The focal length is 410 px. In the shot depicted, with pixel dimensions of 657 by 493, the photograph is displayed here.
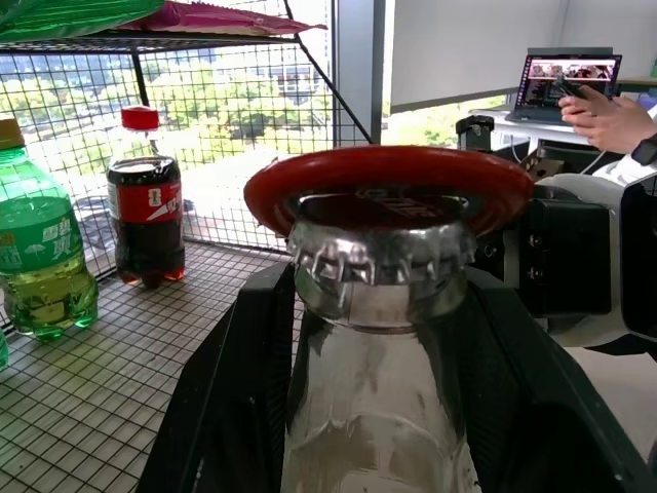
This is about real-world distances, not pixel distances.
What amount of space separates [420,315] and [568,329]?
0.12 m

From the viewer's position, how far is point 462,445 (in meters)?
0.09

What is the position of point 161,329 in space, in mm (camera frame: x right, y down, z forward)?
(-134, 67, 326)

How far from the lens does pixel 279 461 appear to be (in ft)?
0.26

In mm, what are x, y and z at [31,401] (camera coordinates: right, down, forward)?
(-190, 99, 256)

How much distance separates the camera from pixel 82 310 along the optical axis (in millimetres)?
318

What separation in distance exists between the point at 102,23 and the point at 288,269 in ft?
0.46

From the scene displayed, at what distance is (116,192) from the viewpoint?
33.8 centimetres

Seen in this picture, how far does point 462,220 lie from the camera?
7.5cm

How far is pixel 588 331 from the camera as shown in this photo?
0.497 ft

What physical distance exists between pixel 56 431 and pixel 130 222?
17.2 centimetres

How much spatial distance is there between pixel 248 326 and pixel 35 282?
28.5 cm

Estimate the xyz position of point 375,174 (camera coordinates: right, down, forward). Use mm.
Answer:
(7, -11, 64)

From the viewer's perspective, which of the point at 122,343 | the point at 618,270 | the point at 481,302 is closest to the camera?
the point at 481,302

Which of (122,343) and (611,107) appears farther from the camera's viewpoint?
(611,107)

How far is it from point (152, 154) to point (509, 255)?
0.32 meters

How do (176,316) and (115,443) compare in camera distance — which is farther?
(176,316)

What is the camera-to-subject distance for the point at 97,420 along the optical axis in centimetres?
24.3

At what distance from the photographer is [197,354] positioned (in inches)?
2.76

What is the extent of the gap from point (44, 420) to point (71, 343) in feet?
0.26

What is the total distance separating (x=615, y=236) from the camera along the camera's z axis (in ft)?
0.46

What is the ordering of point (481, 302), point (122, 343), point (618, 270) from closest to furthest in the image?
point (481, 302)
point (618, 270)
point (122, 343)

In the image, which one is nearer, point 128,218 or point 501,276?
point 501,276
